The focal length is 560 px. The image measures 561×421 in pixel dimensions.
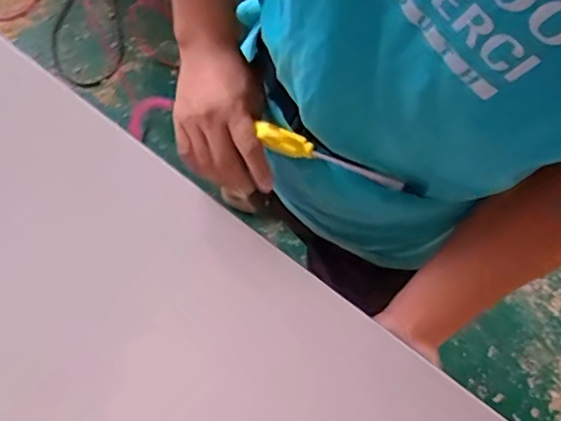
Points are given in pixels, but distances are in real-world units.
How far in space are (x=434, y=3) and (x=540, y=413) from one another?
1.40 m

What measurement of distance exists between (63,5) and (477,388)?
5.139 feet

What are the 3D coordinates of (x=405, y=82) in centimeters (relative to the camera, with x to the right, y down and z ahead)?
(7.7, -7.9, 34.7)

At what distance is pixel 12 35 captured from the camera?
1.57 m

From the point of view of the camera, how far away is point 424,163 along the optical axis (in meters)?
0.43

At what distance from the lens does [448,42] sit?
0.30 metres

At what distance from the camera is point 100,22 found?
159.8cm

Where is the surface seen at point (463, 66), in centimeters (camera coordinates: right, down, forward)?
(9.7, -7.7, 30.2)

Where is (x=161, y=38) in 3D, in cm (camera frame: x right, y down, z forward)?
(-34.7, -49.8, 160.8)

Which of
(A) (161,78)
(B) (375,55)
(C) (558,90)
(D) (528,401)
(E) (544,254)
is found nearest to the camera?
(C) (558,90)

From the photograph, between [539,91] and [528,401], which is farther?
[528,401]

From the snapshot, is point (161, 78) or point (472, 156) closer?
point (472, 156)

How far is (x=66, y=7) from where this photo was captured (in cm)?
161.3

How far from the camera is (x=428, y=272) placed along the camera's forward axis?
55.2 centimetres

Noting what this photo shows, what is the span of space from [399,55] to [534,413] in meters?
1.36

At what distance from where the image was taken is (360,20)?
336 mm

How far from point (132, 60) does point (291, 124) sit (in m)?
1.22

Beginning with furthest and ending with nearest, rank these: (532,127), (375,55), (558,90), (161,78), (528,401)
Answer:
1. (161,78)
2. (528,401)
3. (375,55)
4. (532,127)
5. (558,90)

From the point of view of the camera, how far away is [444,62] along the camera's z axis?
1.013ft

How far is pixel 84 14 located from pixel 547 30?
1584 mm

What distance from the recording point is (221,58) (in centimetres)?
50.6

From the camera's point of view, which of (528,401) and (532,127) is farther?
(528,401)

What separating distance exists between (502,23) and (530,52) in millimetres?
19
